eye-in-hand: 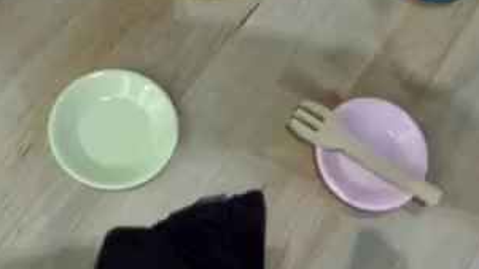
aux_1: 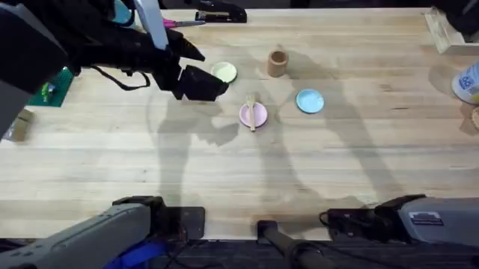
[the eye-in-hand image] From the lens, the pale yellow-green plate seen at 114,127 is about 377 millimetres away.
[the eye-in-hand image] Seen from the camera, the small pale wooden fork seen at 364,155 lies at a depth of 381 millimetres.
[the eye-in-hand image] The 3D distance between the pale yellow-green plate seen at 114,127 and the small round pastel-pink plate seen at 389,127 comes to 185 millimetres.
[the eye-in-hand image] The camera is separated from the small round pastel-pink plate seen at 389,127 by 399 millimetres.
